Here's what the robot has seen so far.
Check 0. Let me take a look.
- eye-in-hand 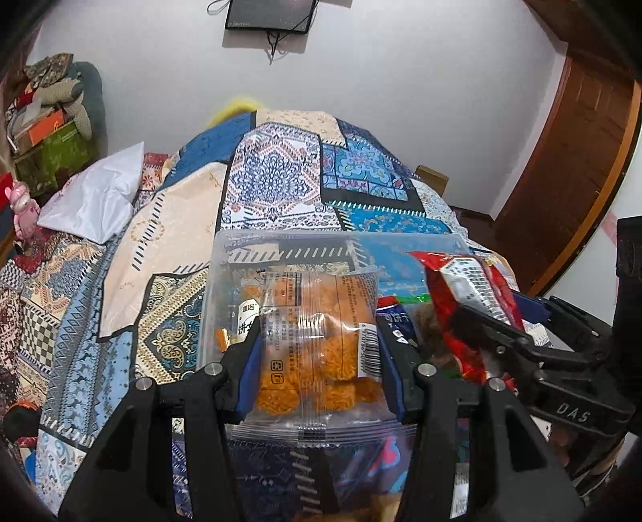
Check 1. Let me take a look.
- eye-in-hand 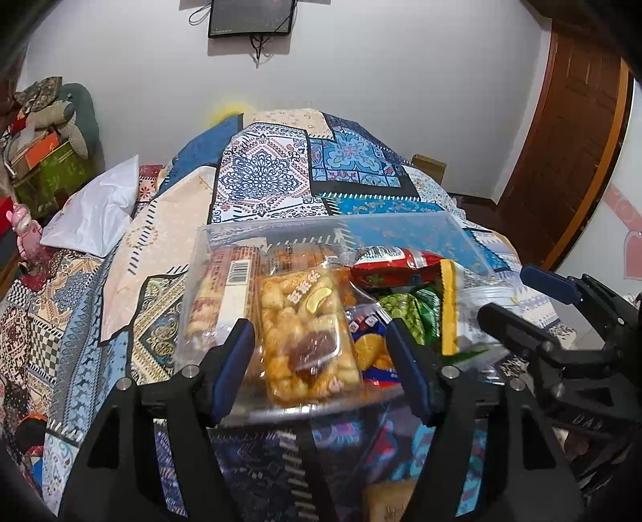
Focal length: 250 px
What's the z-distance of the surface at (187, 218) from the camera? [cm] 32 cm
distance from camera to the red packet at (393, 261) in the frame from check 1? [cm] 17 cm
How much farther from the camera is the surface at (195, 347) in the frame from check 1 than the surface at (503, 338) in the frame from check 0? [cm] 2 cm
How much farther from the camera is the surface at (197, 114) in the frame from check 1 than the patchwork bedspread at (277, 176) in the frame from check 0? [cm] 61 cm
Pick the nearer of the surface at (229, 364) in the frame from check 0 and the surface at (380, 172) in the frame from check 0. The surface at (229, 364) in the frame from check 0
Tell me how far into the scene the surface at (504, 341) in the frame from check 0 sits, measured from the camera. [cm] 10 cm
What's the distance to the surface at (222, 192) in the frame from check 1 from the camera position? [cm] 38 cm
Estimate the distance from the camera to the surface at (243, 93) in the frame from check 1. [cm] 101 cm
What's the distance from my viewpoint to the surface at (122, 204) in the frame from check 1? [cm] 54 cm
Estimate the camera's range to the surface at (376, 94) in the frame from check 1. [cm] 113 cm
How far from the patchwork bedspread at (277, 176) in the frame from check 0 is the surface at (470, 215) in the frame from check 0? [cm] 202 cm
